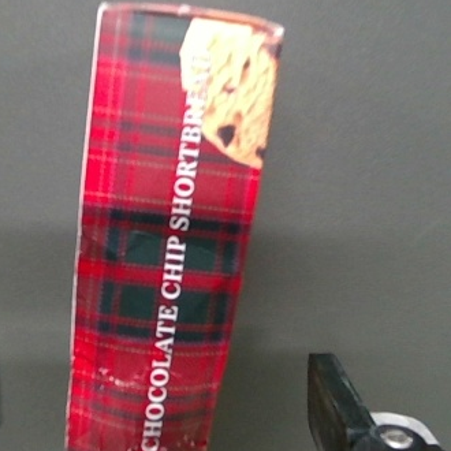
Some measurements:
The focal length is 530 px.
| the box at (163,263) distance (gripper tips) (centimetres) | 4.0 |
